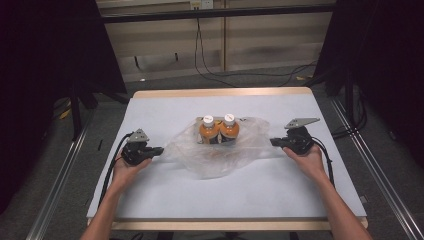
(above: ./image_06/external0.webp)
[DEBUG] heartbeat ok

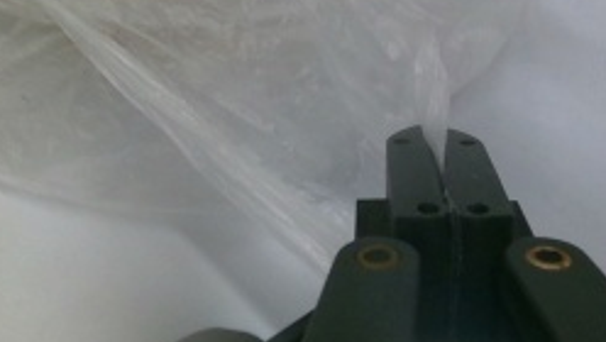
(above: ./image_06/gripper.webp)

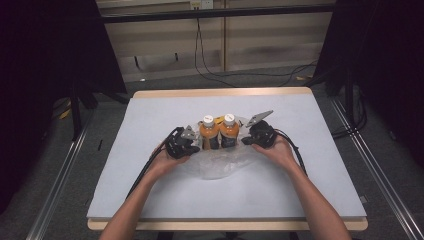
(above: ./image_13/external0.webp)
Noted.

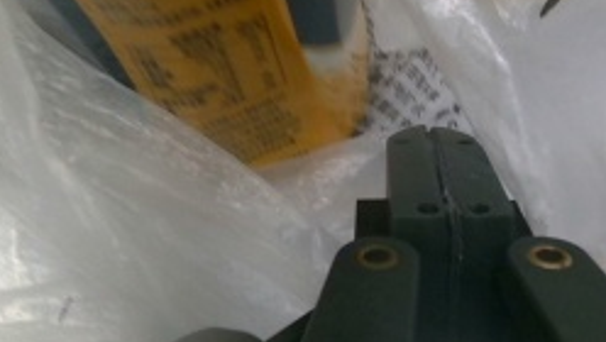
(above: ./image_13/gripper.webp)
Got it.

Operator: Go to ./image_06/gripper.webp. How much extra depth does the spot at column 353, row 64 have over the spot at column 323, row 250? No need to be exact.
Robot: 3 cm.
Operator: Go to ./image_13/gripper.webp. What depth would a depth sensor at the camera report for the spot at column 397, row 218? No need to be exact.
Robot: 8 cm.
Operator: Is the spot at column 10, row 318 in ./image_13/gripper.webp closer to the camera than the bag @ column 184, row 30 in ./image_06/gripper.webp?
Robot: Yep.
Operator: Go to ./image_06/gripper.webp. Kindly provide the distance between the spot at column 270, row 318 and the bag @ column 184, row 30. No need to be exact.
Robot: 10 cm.
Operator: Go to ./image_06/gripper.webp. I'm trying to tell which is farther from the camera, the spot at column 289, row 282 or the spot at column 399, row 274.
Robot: The spot at column 289, row 282.
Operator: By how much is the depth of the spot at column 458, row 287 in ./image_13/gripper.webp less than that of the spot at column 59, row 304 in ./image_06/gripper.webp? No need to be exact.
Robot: 8 cm.
